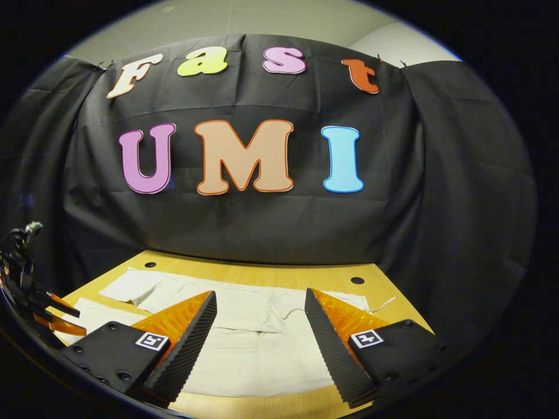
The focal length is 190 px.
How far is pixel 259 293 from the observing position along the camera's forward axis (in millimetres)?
498

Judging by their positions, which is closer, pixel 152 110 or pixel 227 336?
pixel 227 336

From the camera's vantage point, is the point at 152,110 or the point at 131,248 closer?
the point at 152,110

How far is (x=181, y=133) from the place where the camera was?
493 millimetres

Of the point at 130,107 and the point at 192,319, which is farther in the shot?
the point at 130,107

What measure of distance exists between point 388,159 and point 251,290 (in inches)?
29.20

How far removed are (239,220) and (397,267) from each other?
30.77 inches

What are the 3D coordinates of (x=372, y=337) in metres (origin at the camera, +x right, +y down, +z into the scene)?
(0.048, 0.069, 0.061)

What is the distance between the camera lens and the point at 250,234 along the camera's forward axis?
63.9 centimetres

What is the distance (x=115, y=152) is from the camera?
1.539 ft

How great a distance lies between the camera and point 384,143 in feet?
2.048

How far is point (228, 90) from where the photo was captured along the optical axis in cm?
47.9

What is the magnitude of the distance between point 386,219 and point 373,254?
0.178 metres

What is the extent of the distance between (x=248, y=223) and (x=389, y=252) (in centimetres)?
64.5

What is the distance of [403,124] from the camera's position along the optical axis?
612 millimetres

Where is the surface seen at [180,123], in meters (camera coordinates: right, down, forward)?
(-0.313, -0.324, 0.480)

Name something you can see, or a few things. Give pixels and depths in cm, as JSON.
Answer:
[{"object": "table", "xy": [259, 273], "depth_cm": 63.6}, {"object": "black cloth wall", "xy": [259, 221], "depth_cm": 62.7}, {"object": "trousers", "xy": [248, 337], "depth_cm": 31.9}]

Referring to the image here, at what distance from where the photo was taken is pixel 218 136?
20.30 inches
